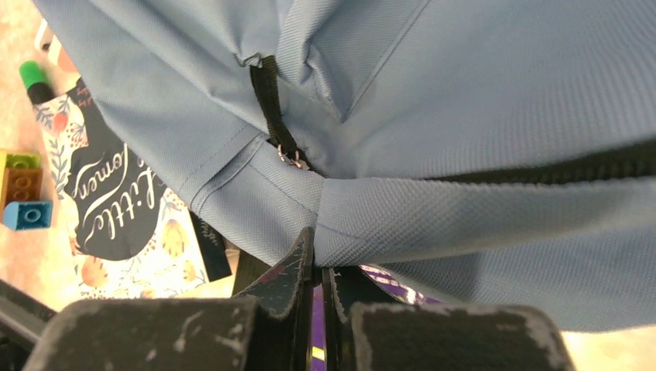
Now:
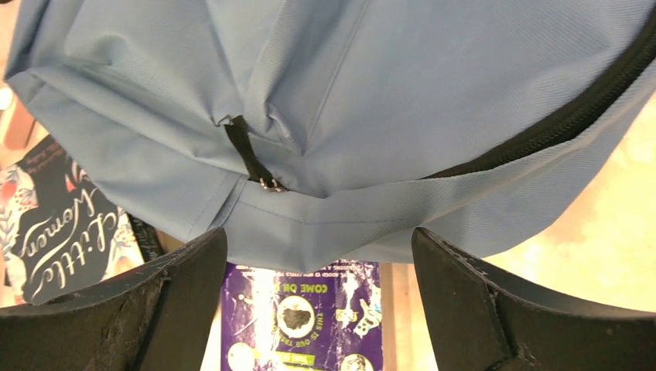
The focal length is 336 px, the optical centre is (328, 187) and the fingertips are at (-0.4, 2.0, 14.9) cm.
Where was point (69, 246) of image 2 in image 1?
[118, 196]
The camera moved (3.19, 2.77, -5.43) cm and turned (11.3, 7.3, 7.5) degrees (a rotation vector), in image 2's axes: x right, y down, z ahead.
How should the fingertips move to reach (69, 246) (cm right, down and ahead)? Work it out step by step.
Match in image 1: (118, 196)
Lens distortion: small
With the camera's turn undone = (118, 196) rotated by (-11.3, -7.3, -7.5) degrees = (52, 302)
Disparity in y = 302 − 246 = 56 px
Pixels from centre = 302 − 187 = 115 px
Depth = (focal length × move down − pixels from centre × move ahead) / disparity = (336 × 2.77 − 115 × (-5.43)) / 56 = (930.72 − (-624.45)) / 56 = 1555.17 / 56 = 27.8 cm
Right of the camera ≈ -21.8 cm
Down from the camera ≈ 5.0 cm
Offset = (right, down, depth) − fingertips = (-21.8, 5.0, 27.8) − (-0.4, 2.0, 14.9) = (-21.4, 3.0, 12.9) cm
Would closing now pinch that exact spot? no
